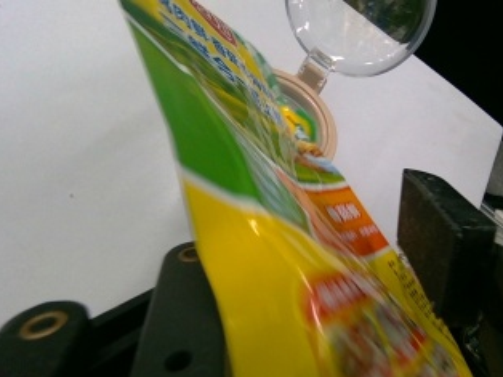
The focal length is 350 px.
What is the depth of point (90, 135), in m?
0.25
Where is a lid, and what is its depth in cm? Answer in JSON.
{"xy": [359, 36], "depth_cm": 19.6}
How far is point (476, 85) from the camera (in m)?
1.06
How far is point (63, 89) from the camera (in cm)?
25.3
